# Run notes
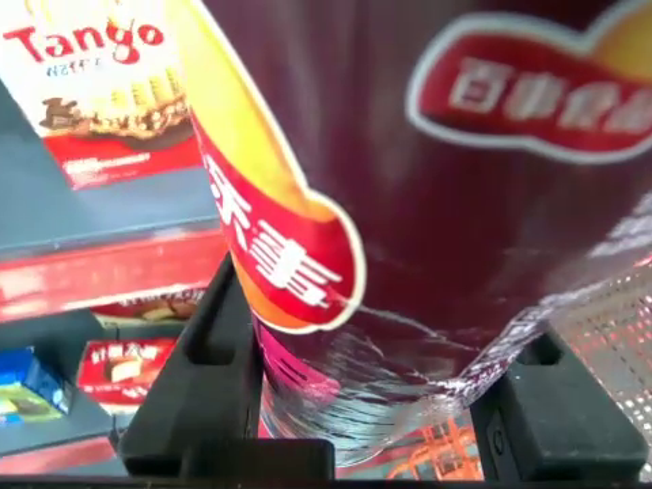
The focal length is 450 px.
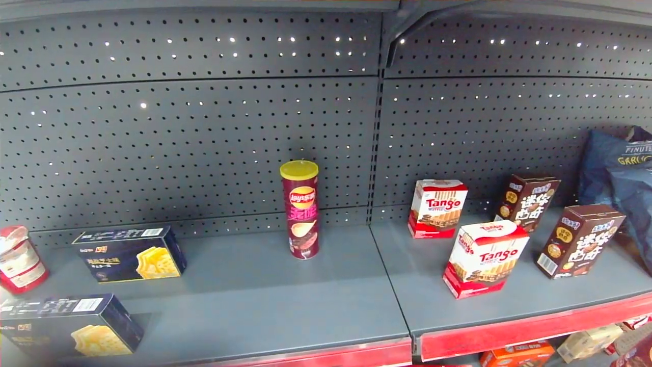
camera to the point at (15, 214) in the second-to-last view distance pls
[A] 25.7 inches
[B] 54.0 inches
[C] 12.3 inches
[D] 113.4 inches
C
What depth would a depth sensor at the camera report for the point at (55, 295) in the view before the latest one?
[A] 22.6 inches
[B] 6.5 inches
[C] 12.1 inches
C
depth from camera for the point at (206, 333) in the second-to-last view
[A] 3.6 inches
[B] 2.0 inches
A
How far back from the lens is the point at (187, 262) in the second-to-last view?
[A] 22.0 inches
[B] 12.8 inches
B
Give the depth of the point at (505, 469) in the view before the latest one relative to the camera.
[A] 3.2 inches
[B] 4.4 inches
A
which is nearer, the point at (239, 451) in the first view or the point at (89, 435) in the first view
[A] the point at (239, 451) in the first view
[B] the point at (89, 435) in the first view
A
